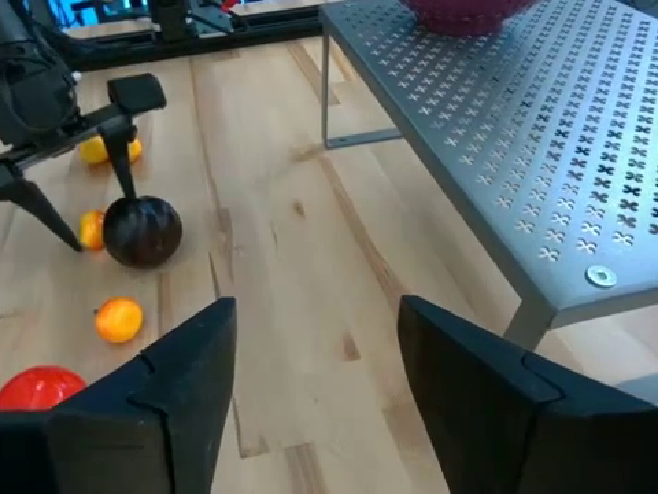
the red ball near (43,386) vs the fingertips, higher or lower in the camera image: Lower.
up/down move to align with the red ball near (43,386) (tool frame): 10.5 centimetres down.
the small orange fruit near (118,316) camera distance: 30.3 centimetres.
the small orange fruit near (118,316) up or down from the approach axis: Down.
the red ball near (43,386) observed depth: 24.8 centimetres.
